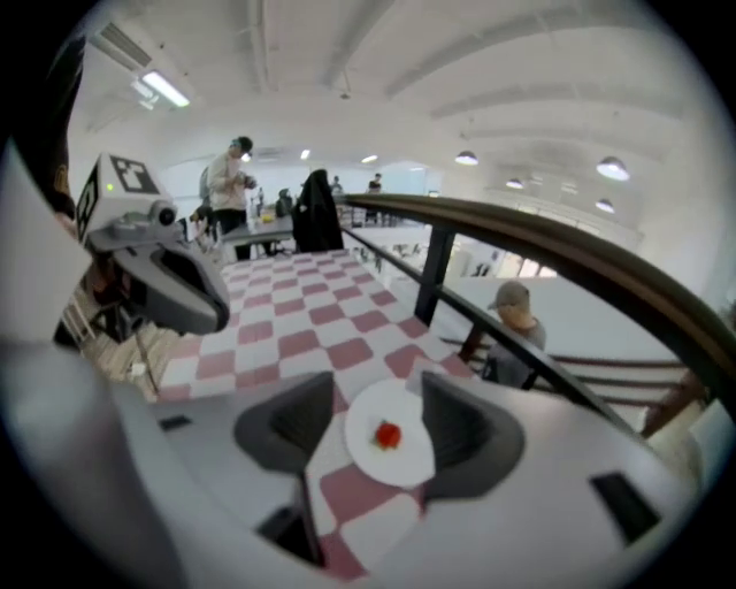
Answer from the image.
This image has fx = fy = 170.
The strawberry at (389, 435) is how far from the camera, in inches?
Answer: Approximately 7.4 in.
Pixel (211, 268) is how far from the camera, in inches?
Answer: Approximately 5.2 in.
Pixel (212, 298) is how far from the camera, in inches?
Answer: Approximately 3.9 in.
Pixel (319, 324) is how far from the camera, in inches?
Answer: Approximately 15.1 in.
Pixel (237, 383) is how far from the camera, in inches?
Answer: Approximately 9.1 in.
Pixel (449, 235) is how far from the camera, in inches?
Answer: Approximately 15.1 in.
